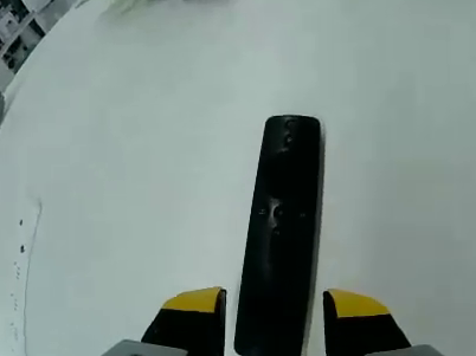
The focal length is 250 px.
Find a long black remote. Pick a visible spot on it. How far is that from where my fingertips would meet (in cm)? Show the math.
Where the fingertips would meet: pixel (271, 260), depth ≈ 12.4 cm
Long black remote: pixel (278, 263), depth ≈ 12.9 cm
Ahead = object depth - fingertip depth = 12.9 - 12.4 = 0.5 cm
Right of the fingertips ≈ 0.4 cm
Down from the fingertips ≈ 0.4 cm
Straight-line distance = √(ahead² + right² + down²) = √(0.5² + 0.4² + 0.4²) = 0.8 cm
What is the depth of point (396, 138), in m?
0.167
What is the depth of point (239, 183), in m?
0.167
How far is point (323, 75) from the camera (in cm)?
19.9
